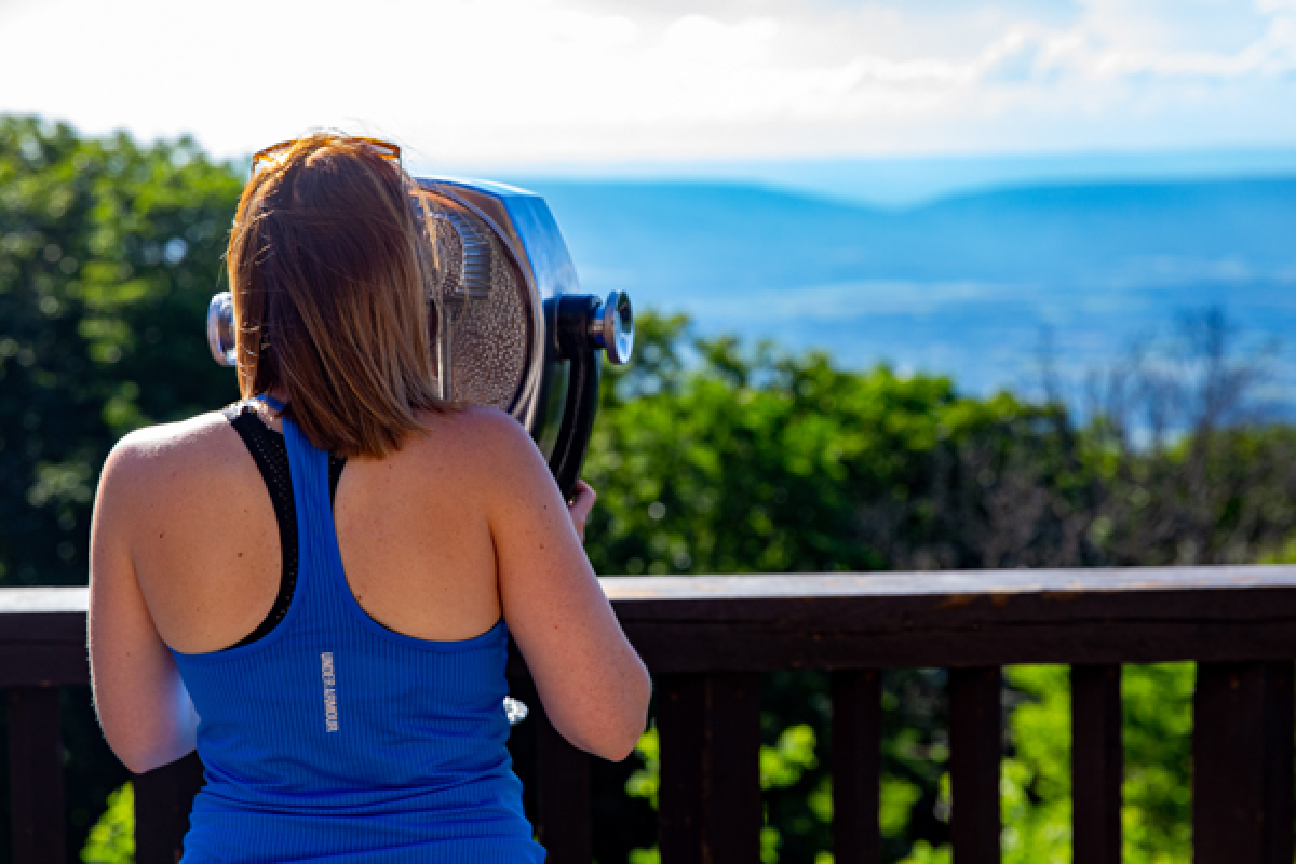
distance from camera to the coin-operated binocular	1.88 meters
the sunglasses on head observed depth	1.70 meters
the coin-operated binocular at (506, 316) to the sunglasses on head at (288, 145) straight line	0.30 meters
